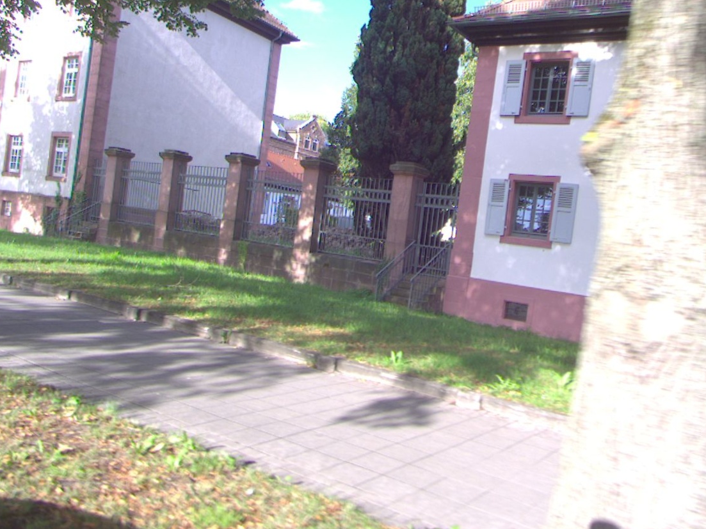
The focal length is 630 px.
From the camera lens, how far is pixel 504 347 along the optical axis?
9072 millimetres

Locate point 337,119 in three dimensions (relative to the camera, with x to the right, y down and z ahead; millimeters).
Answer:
(-896, -8770, 40180)

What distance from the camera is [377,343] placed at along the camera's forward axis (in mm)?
8292

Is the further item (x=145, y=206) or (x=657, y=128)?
(x=145, y=206)

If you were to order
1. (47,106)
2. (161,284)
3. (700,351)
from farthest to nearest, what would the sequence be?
(47,106) > (161,284) > (700,351)

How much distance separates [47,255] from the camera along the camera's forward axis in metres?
14.9

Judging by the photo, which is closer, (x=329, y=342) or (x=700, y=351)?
(x=700, y=351)

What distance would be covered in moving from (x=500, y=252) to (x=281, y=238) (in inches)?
403

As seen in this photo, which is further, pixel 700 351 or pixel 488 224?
pixel 488 224

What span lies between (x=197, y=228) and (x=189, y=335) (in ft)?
59.5

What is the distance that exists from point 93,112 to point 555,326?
68.9 ft

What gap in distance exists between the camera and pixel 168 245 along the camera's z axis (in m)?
23.4

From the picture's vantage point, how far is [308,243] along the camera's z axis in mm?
19319

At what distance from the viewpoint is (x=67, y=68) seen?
94.2 feet

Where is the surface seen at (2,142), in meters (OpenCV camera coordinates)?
(-16.07, -5.45, 31.33)

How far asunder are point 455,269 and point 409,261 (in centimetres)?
154

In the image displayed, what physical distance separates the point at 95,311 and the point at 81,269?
4.11m

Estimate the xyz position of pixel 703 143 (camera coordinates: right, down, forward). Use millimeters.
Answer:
(1012, -338, 1723)

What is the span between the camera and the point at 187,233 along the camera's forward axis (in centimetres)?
2298

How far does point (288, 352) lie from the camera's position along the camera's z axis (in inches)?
295

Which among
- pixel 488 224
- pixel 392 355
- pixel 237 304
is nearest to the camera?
pixel 392 355

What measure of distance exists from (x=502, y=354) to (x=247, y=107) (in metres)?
26.9

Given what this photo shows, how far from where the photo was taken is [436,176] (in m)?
17.8
